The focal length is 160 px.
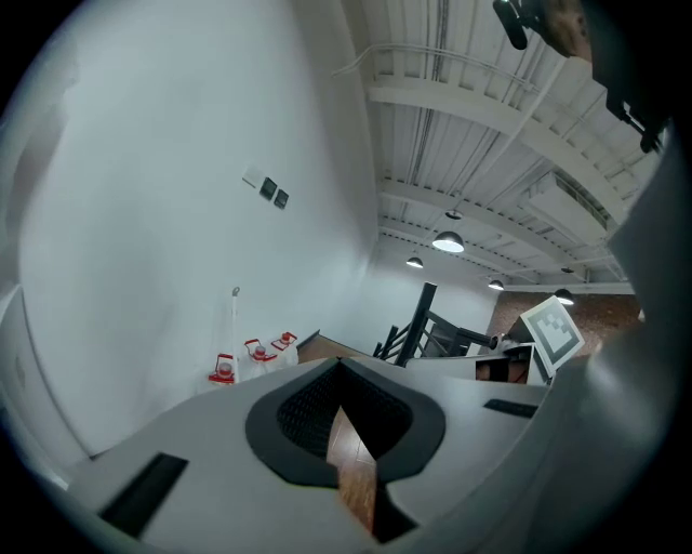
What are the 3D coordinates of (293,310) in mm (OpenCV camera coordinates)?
(-453, 320, 1409)

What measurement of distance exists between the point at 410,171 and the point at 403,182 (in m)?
0.34

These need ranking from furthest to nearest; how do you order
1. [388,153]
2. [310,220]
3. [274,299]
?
[388,153], [310,220], [274,299]

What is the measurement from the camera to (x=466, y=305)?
472.0 cm

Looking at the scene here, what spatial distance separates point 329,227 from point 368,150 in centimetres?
122.3

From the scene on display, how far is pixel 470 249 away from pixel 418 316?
368.7 centimetres

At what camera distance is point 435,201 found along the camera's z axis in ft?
8.48

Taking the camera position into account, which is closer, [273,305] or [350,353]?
[273,305]

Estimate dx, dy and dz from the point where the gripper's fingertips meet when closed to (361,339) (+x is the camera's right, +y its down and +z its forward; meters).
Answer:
(0.564, 2.072, 4.995)

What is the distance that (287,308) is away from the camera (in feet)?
4.25

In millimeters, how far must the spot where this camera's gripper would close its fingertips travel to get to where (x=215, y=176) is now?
736

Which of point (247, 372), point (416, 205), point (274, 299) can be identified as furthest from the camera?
point (416, 205)

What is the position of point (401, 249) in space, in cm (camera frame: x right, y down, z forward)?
(195.1, -84.5, 533.2)

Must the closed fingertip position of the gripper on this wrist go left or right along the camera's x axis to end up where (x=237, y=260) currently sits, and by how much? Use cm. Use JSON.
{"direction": "left", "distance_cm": 52.1}

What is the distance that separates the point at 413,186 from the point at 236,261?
10.273 ft

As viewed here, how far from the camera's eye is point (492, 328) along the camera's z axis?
4.35m

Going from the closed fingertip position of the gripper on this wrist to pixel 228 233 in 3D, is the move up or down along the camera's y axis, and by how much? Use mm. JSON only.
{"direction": "up", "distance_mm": 232}

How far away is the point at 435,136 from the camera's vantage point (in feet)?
5.17

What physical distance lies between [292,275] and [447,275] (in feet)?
17.71

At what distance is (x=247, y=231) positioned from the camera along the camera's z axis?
0.71m

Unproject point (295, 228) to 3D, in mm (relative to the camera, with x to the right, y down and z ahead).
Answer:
(-336, -316, 1089)

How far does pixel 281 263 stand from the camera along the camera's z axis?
1057 millimetres

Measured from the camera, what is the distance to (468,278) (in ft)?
15.78

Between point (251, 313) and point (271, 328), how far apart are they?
302 mm

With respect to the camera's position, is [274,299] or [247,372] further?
[274,299]

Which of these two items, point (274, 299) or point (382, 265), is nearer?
point (274, 299)

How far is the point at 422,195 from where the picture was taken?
265.6 centimetres
